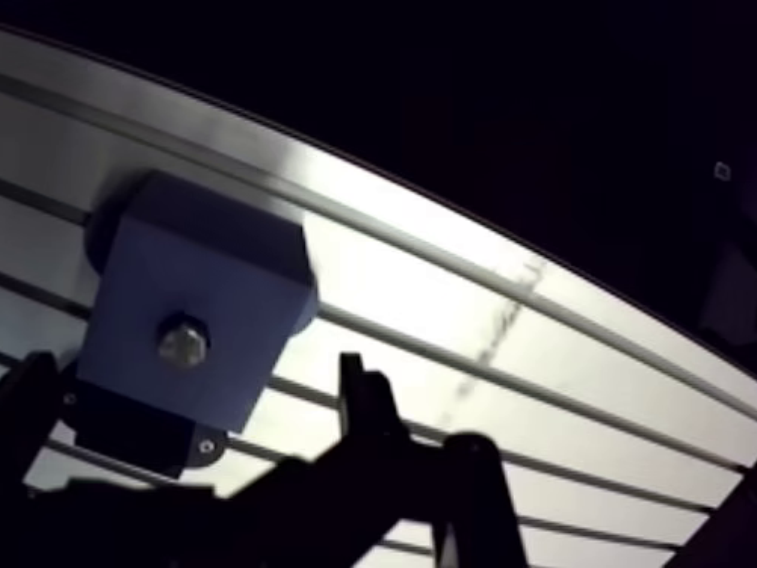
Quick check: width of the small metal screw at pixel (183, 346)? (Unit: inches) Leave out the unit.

0.7

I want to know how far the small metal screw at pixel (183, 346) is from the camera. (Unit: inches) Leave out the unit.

8.4

